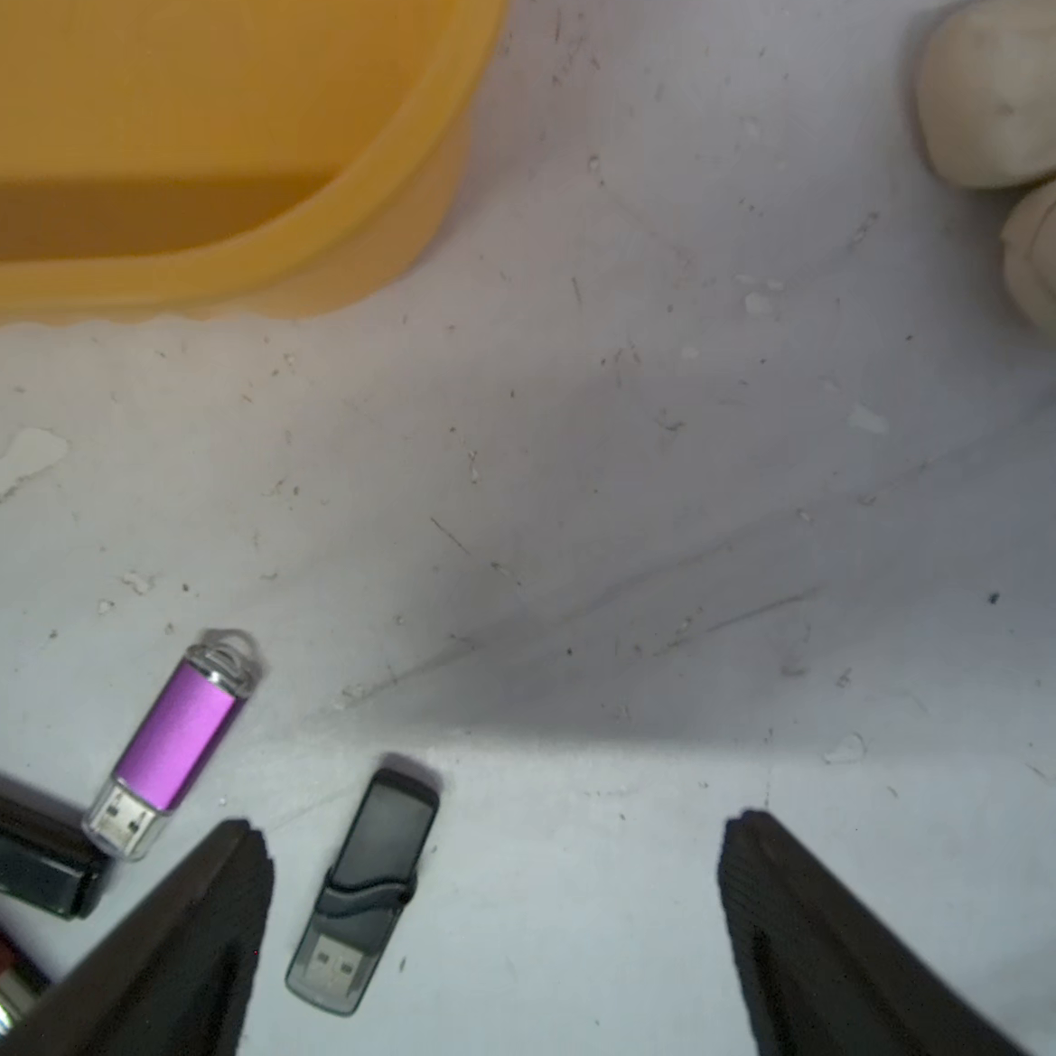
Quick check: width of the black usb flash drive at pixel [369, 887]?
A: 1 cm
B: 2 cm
B: 2 cm

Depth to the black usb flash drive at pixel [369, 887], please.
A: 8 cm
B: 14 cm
B: 14 cm

